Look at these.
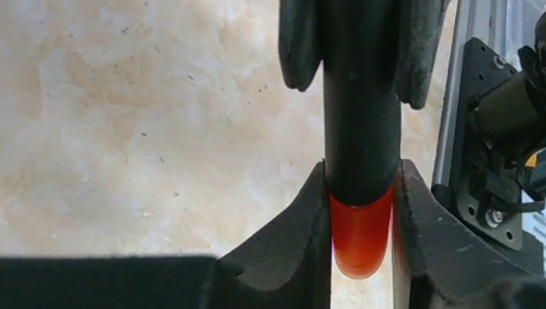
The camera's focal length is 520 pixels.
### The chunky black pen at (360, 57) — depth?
0.087 m

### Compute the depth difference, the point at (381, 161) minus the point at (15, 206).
-0.127 m

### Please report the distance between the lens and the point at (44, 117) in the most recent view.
0.252 m

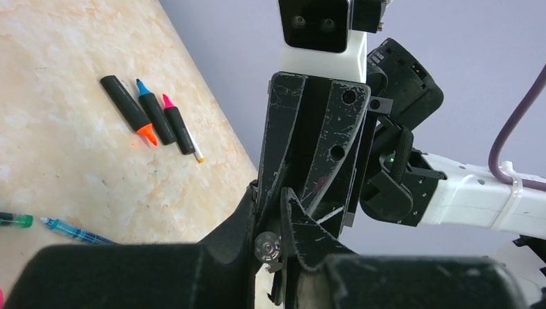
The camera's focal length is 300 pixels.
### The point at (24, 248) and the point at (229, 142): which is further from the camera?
The point at (229, 142)

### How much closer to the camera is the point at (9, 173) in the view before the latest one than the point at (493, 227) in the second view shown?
0.062 m

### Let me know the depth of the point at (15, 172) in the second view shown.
0.231 m

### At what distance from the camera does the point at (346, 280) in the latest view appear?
0.033 m

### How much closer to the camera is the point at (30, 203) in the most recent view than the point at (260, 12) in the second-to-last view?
0.115 m

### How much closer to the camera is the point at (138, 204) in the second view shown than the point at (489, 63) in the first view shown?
0.128 m

